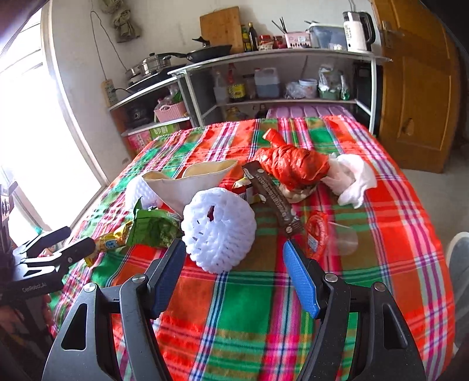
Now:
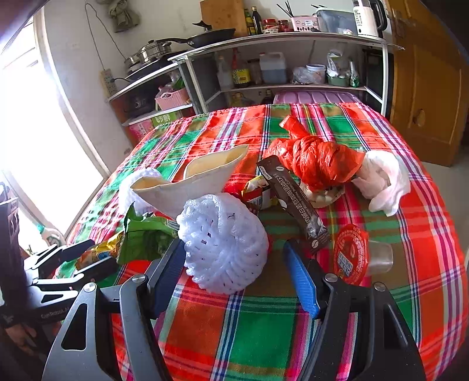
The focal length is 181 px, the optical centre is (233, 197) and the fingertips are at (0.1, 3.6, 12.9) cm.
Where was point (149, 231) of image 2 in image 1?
[154, 219]
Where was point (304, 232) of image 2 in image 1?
[279, 220]
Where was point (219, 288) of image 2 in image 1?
[212, 267]
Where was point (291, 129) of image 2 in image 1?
[272, 140]
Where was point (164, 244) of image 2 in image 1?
[166, 231]
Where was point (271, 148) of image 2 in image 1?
[256, 156]
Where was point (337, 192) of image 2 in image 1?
[310, 190]
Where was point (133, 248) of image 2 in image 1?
[140, 232]
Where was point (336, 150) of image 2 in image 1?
[306, 154]
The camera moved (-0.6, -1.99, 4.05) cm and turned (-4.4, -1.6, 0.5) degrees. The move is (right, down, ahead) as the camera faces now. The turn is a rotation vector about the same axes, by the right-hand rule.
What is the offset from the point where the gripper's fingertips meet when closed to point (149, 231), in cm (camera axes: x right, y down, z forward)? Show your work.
Match in image 1: (154, 219)
Lens distortion: small
Without the rotation = (154, 219) rotated by (4.4, 1.6, -0.5) degrees = (161, 205)
Shift in y = 205 - 231 = -26 px
Pixels from centre = 205 - 197 = 8 px
Depth = (focal length * move down - pixels from centre * move ahead) / shift = (181 * (-1.99) - 8 * 4.05) / (-26) = (-360.19 - 32.4) / (-26) = -392.59 / (-26) = 15.1 cm
Right of the camera: about -7.7 cm
Down from the camera: about 3.2 cm
From the fingertips = (right, down, depth) - fingertips = (-7.7, 3.2, 15.1) - (0.1, 3.6, 12.9) = (-7.8, -0.4, 2.2) cm
Between the fingers? no
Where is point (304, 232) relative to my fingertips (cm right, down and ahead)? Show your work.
Match in image 1: (279, 220)
Lens distortion: small
Without the rotation = (279, 220) rotated by (4.4, 1.6, -0.5) degrees = (284, 206)
Shift in y = 206 - 232 = -26 px
Pixels from centre = 206 - 197 = 9 px
Depth = (focal length * move down - pixels from centre * move ahead) / shift = (181 * (-1.99) - 9 * 4.05) / (-26) = (-360.19 - 36.45) / (-26) = -396.64 / (-26) = 15.3 cm
Right of the camera: about 6.4 cm
Down from the camera: about 3.2 cm
From the fingertips = (right, down, depth) - fingertips = (6.4, 3.2, 15.3) - (0.1, 3.6, 12.9) = (6.3, -0.4, 2.4) cm
Between the fingers? no
